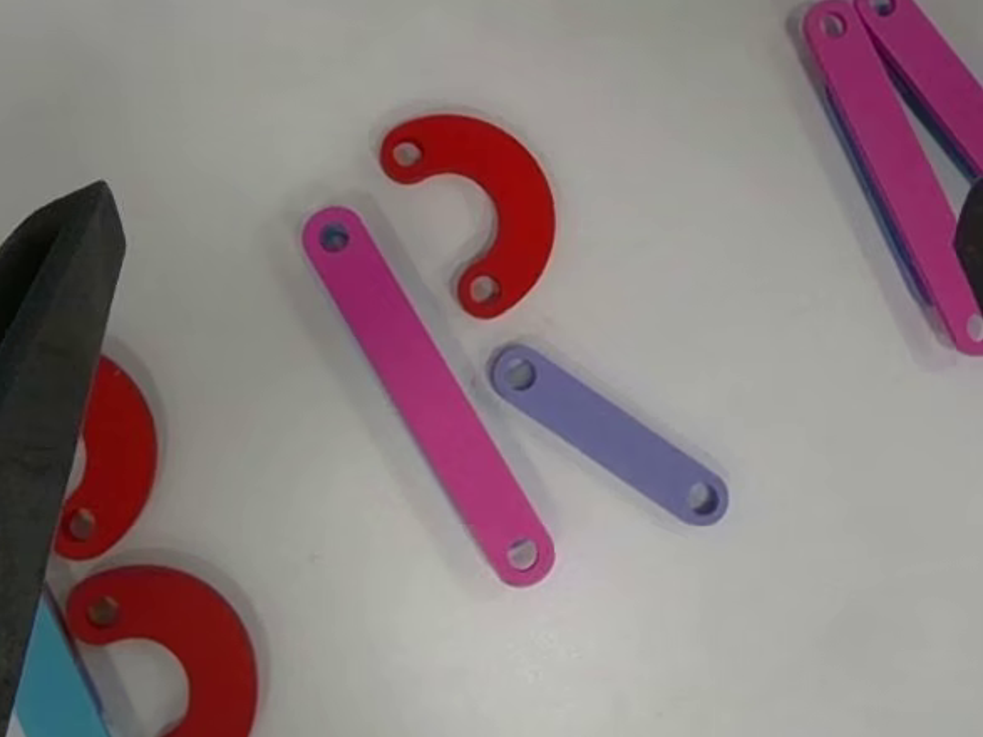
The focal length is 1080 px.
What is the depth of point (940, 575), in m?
0.356
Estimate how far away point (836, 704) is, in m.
0.347
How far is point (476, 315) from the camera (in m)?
0.347
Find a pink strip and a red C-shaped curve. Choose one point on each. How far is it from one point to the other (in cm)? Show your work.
Pink strip: pixel (344, 252), depth ≈ 33.6 cm
Red C-shaped curve: pixel (447, 143), depth ≈ 35.4 cm
Offset in the image plane ≈ 4.8 cm
Depth offset = 35.4 - 33.6 = 1.8 cm
Straight-line distance = √(offset in the image plane² + depth offset²) = √(4.8² + 1.8²) = 5.1 cm
